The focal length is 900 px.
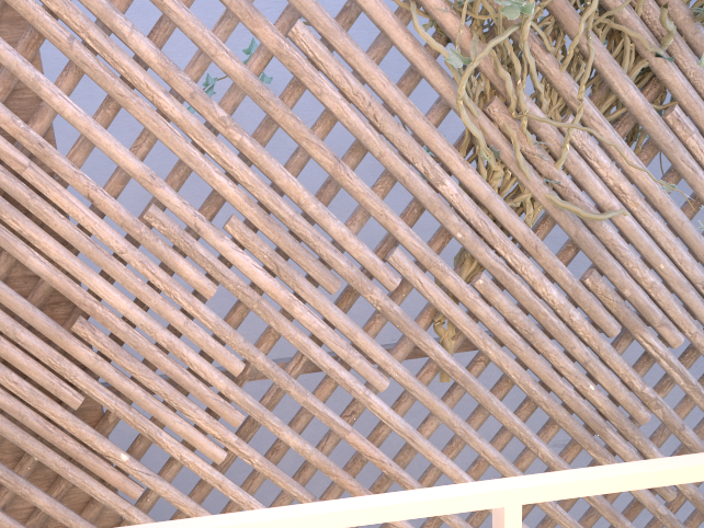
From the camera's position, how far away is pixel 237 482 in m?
3.28

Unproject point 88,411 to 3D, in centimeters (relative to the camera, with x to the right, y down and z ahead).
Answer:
(-52, 27, 178)

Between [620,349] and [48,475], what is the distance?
1.25 metres

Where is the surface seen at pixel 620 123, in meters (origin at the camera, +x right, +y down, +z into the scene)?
(0.53, -0.25, 2.05)

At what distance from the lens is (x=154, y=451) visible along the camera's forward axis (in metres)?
3.22

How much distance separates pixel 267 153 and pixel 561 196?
0.60 meters

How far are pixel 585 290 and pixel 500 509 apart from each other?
1.64 metres

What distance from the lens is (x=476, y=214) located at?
1899 millimetres

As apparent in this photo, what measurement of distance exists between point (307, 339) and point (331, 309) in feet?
0.24

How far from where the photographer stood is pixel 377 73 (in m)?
1.83

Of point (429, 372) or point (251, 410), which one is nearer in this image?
point (251, 410)

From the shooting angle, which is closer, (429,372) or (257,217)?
(257,217)

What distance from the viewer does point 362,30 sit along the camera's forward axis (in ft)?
10.8

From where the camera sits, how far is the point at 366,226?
332 centimetres

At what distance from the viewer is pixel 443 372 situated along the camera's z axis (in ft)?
6.36

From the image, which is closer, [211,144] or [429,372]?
[211,144]

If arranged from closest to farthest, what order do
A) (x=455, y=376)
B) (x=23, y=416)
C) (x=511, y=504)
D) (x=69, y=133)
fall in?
(x=511, y=504) → (x=23, y=416) → (x=455, y=376) → (x=69, y=133)

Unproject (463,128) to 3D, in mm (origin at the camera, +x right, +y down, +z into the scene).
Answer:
(361, -408, 3368)

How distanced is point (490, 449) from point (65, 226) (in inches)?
37.5

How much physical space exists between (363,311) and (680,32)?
1.54 metres

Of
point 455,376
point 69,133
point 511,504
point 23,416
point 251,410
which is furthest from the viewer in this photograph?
point 69,133

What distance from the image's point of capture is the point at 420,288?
6.17 feet

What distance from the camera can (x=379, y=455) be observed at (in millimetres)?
1867
